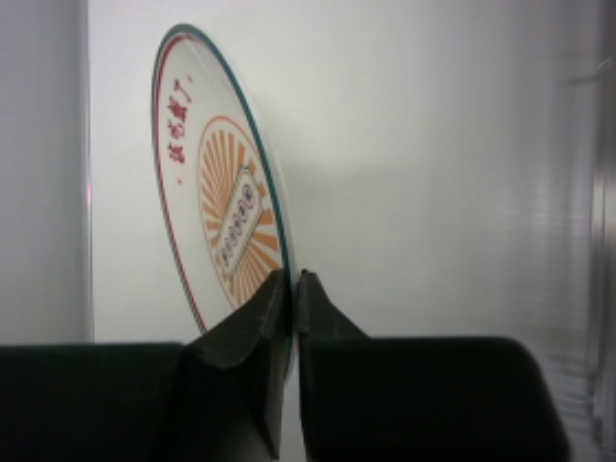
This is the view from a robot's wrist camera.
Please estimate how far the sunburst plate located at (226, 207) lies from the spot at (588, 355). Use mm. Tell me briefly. Best guess: 235 millimeters.
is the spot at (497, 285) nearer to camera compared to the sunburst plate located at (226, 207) No
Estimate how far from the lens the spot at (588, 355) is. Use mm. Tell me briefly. Somewhere near 230 millimeters.
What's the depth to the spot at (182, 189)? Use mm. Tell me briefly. Maybe 227 millimeters.
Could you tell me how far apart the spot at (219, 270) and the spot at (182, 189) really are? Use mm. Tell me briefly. Close to 56 millimeters.
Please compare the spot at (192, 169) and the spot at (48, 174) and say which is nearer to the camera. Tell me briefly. The closer one is the spot at (192, 169).
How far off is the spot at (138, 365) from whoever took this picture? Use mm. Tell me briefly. Approximately 32 millimeters.
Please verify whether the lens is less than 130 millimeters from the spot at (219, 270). No
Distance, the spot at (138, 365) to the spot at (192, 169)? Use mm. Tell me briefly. It comes to 196 millimeters.
